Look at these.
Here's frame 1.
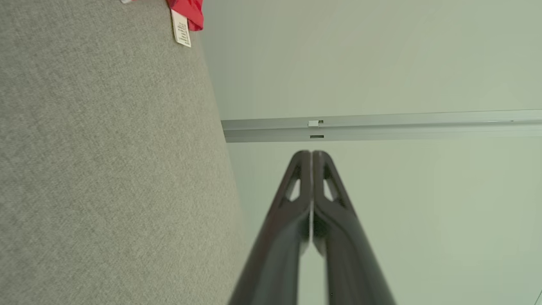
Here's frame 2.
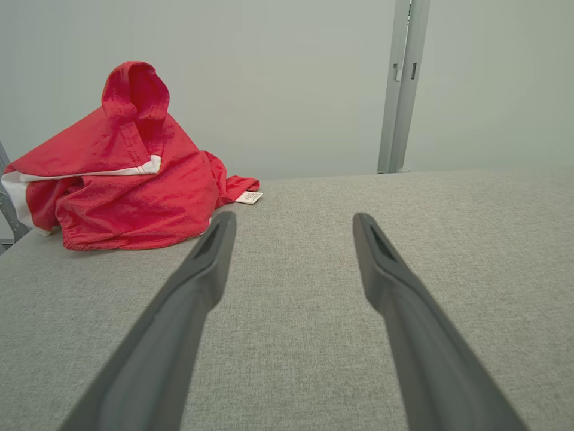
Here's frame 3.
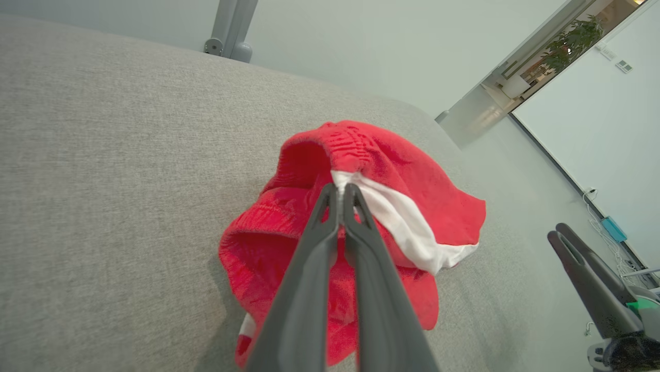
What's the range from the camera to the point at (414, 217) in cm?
Roughly 12.7 cm.
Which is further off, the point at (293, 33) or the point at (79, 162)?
The point at (293, 33).
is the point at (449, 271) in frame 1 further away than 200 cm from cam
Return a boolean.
False
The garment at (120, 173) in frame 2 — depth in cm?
Roughly 30.7 cm.
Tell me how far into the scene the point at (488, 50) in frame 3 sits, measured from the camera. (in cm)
Roughly 90.6 cm.
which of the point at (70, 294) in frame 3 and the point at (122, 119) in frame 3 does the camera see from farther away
The point at (122, 119) in frame 3.
